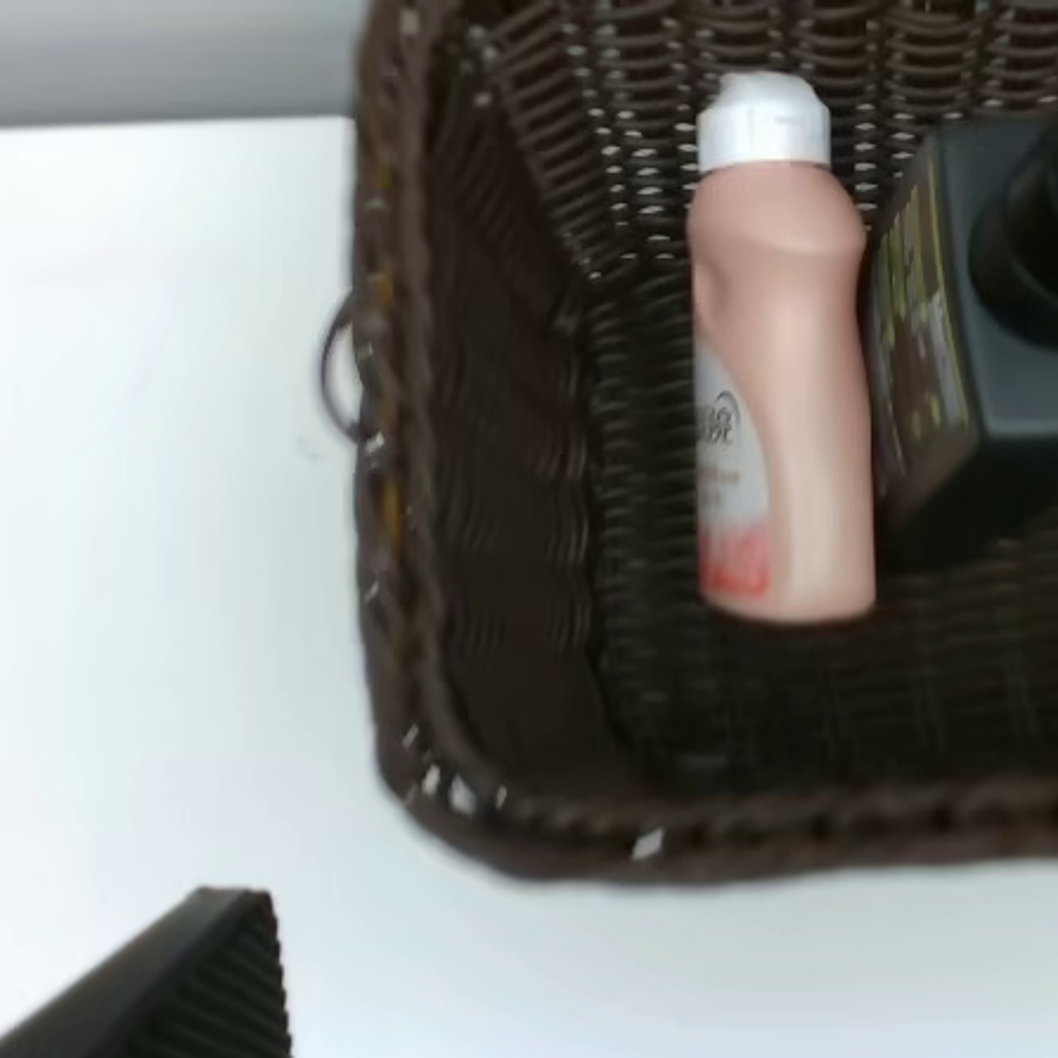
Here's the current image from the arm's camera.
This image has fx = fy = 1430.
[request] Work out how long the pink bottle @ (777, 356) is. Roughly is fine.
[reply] approx. 11 cm
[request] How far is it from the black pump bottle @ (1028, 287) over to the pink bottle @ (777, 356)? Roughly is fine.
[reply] approx. 6 cm
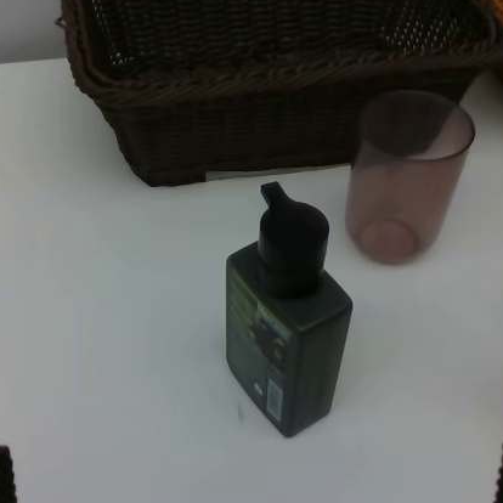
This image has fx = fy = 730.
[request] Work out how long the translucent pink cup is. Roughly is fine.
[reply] approx. 11 cm
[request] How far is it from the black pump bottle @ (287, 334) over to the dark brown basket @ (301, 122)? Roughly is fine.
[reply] approx. 22 cm
